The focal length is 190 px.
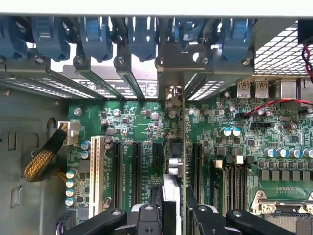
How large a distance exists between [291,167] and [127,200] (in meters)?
0.18

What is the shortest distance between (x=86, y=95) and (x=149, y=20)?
11.9 cm

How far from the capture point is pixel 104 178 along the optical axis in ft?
0.67

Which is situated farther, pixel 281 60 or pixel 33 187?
pixel 33 187

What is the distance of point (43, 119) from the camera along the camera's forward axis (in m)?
0.17

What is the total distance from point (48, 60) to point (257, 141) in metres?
0.20

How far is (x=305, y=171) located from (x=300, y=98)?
7.8 centimetres

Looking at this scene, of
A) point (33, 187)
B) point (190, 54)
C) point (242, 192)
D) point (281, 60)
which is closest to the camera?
point (190, 54)

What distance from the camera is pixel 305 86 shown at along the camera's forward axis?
0.565 ft

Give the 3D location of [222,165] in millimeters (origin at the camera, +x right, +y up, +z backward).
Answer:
(65, -45, -189)

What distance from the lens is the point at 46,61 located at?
95 mm

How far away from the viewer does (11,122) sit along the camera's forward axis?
0.448ft

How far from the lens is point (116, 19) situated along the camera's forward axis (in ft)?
0.27

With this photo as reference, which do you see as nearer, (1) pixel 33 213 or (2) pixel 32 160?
(2) pixel 32 160

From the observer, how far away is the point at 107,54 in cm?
8.8

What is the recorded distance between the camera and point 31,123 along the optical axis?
6.23 inches

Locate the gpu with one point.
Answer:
[174, 152]

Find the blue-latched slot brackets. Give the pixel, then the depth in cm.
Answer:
(142, 43), 8.2 cm

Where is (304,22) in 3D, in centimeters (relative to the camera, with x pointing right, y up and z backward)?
(5.7, 3.8, -7.3)
